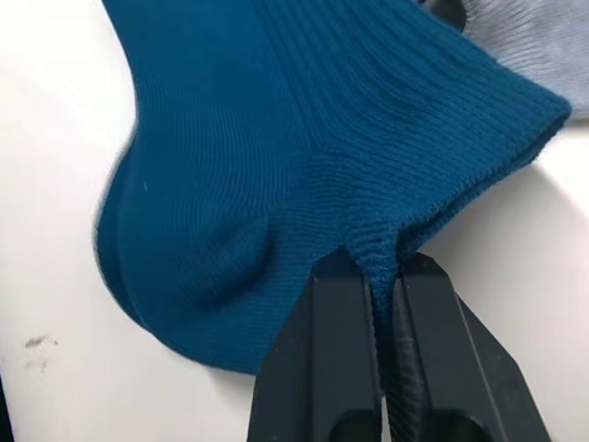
Q: distance between the spot at pixel (336, 153) and the spot at pixel (566, 251) (cm)? Reply in plain English.
Measured point to point, the spot at pixel (336, 153) and the spot at pixel (566, 251) are 5.6 centimeters apart.
Please tell me the depth of the spot at pixel (209, 398) as seen from the camera. Measure in cm. Reply in plain English.
The range from the camera to the spot at pixel (209, 398) is 11.1 centimeters.
Where along the depth axis is the spot at pixel (336, 153), counting from the camera (cm)? Reply in plain English.
The distance between the lens and the spot at pixel (336, 153) is 11.1 centimeters.
Report the point-to-point distance between the spot at pixel (499, 421) and the spot at pixel (546, 48). Measure in cm. Reply in plain English.
Straight-line distance, the spot at pixel (499, 421) to the spot at pixel (546, 48): 10.2 centimeters.
What's the distance between the spot at pixel (303, 244) and the spot at pixel (209, 398) (cm)? Reply in plain English.
Going straight from the spot at pixel (303, 244) to the spot at pixel (209, 398) covers 4.0 centimeters.
Estimate depth: the spot at pixel (566, 251). Measure in cm. Reply in plain English.
In camera coordinates, the spot at pixel (566, 251) has a depth of 10.6 centimeters.
Camera-to-spot at pixel (546, 48) range (cm)? Reply in plain English.
The distance from the camera to the spot at pixel (546, 48) is 12.1 centimeters.
